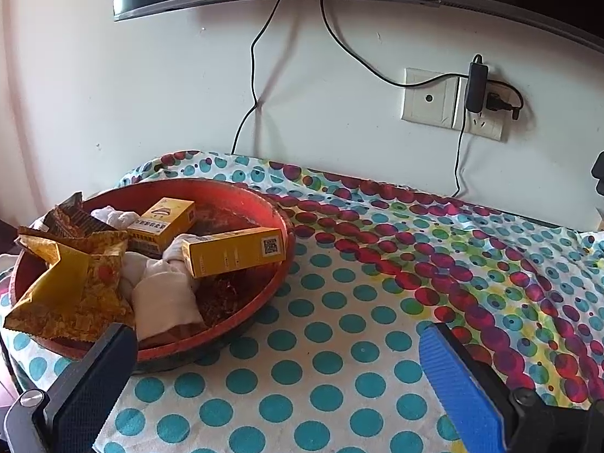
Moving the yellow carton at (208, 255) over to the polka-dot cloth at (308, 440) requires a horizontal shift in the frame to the right.
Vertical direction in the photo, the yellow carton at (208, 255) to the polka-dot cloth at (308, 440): down.
